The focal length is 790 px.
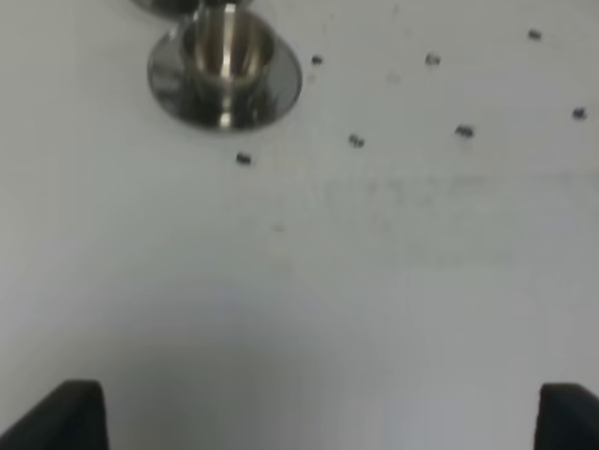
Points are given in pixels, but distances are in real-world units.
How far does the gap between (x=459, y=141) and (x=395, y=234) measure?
0.084 metres

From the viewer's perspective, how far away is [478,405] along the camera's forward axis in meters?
0.403

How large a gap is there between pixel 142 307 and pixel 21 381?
0.218ft

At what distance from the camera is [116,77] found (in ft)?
1.584

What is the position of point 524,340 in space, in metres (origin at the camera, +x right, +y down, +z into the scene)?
(0.121, 0.062, 0.425)

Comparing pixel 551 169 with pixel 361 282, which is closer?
pixel 361 282

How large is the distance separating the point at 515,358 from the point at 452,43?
0.224 meters

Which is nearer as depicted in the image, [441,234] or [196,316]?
[196,316]

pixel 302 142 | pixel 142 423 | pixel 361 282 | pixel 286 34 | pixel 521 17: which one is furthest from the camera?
pixel 521 17

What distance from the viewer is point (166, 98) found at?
0.470m

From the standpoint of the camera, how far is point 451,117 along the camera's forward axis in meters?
0.499

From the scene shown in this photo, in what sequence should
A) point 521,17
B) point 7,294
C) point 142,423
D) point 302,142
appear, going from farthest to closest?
point 521,17
point 302,142
point 7,294
point 142,423

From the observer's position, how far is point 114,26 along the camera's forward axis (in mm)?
503

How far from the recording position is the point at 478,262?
447 mm

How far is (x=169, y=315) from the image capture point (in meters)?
0.407

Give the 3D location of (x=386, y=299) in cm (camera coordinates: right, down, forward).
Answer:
(4.7, 4.1, 42.7)

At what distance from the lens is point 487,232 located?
1.502 feet

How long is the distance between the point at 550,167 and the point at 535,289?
0.289ft

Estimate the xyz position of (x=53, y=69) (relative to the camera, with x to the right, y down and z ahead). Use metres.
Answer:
(-0.148, -0.094, 0.480)

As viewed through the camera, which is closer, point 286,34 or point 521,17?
point 286,34

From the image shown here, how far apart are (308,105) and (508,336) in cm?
18.3

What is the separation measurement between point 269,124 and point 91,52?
0.395 ft

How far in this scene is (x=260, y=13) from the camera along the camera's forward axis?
1.728 feet
